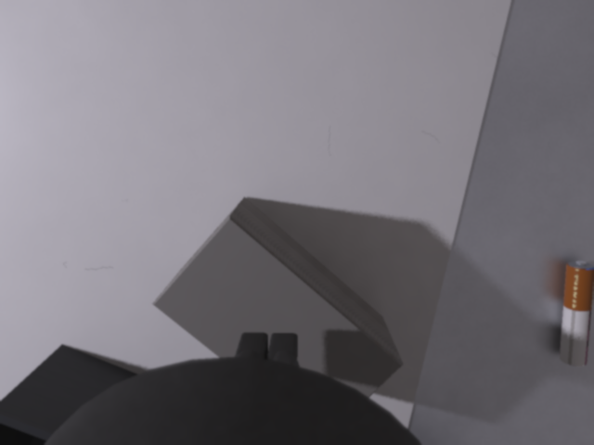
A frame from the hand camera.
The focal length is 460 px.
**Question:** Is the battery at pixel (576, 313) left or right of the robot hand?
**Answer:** right

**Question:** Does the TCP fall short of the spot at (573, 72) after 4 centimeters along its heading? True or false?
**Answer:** true

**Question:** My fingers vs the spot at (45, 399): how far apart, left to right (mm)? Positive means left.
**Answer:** +86

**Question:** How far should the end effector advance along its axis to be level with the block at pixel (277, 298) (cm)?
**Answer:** 1.4

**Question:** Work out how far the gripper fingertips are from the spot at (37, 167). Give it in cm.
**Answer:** 12.7

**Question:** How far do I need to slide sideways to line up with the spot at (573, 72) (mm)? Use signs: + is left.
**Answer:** -117

